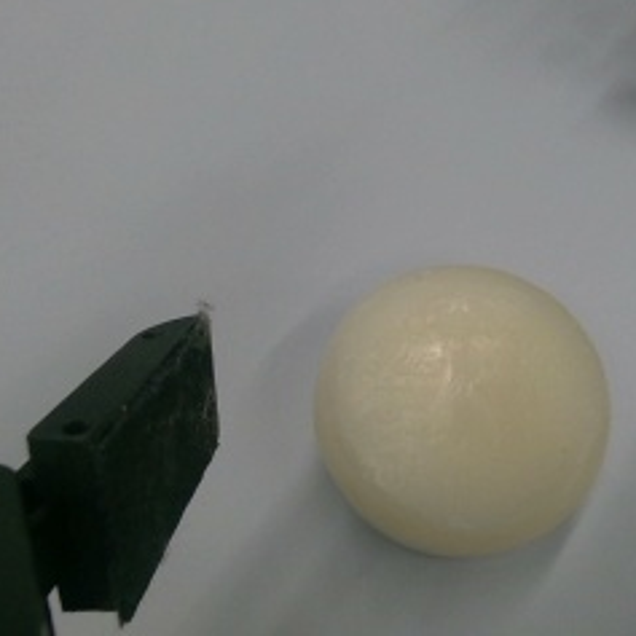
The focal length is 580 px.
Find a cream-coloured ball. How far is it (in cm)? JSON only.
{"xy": [462, 406], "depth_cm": 12.3}
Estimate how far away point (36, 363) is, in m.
0.165
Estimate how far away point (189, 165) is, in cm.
20.1
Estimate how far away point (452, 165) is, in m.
0.200
